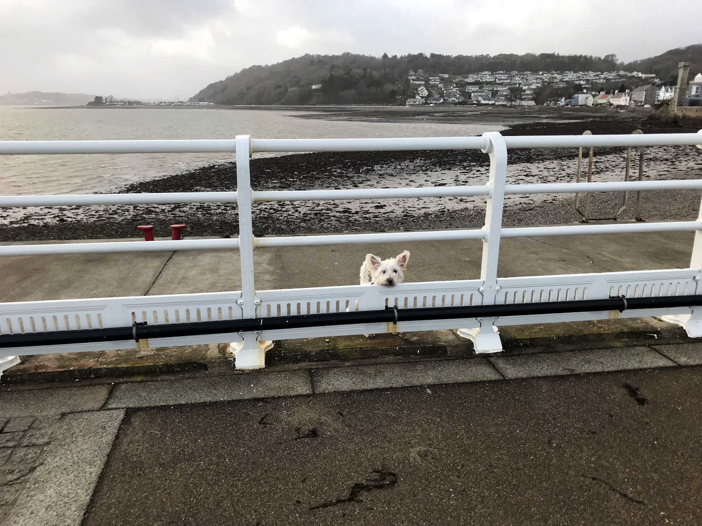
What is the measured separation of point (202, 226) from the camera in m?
12.6

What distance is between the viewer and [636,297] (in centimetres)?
399

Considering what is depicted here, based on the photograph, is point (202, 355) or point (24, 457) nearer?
point (24, 457)

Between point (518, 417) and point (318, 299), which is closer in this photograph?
point (518, 417)

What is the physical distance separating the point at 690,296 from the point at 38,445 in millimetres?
4588

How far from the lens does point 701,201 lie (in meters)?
3.56

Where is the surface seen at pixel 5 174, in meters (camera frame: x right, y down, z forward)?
(-19.30, -4.93, 28.36)

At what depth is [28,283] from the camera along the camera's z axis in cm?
540

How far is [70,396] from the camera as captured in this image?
3.30m

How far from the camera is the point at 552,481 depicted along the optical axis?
254cm

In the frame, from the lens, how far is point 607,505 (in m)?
2.39

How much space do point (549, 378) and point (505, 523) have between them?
4.80 feet

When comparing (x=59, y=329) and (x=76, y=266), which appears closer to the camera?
(x=59, y=329)

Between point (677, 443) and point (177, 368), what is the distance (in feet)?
10.4

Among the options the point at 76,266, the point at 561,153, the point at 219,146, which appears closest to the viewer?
the point at 219,146

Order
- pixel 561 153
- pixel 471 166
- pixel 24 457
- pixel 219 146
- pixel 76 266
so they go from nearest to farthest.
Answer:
pixel 24 457 → pixel 219 146 → pixel 76 266 → pixel 471 166 → pixel 561 153

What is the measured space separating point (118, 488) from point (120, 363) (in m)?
1.23

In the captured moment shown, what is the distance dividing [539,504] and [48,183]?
92.5 ft

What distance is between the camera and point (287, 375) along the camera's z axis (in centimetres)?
357

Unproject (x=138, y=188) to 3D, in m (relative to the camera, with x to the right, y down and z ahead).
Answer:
(-9.15, -3.20, 21.86)

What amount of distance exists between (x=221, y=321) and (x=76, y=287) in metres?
2.64

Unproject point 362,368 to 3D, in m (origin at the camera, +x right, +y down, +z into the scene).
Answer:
(0.08, 0.77, 3.67)

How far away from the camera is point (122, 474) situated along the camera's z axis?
2605 millimetres
